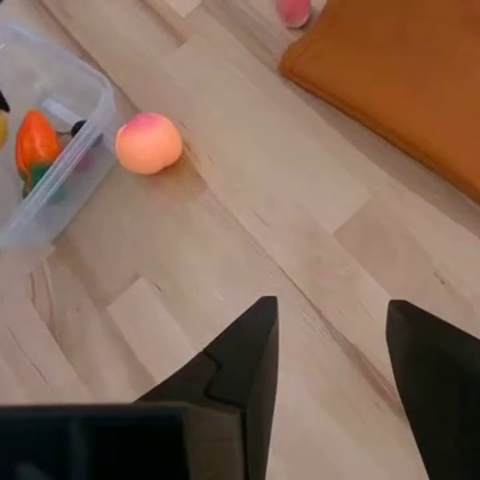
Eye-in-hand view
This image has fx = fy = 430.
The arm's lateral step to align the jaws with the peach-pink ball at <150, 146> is 4.8 in left.
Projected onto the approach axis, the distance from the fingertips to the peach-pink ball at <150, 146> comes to 10.2 in.
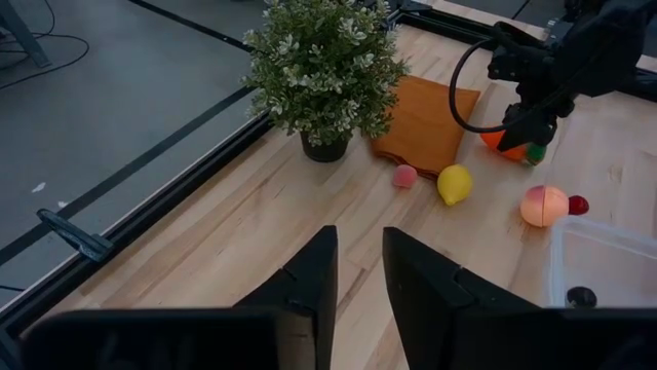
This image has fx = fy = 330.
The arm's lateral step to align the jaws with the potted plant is 0.6 in left.
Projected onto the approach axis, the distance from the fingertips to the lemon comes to 12.1 in.
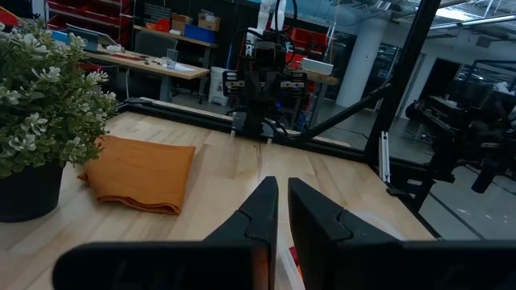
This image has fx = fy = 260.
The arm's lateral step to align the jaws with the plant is 8.1 in left.
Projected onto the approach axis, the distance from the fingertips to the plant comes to 5.9 in.
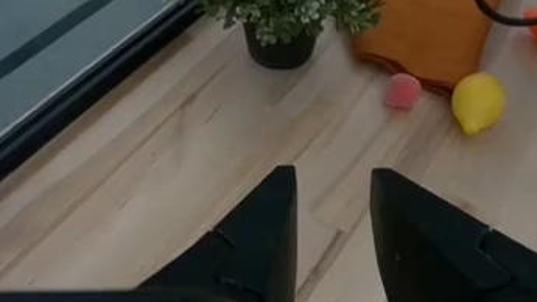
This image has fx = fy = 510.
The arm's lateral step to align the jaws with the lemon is 5.8 in right.
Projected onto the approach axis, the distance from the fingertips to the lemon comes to 12.0 in.
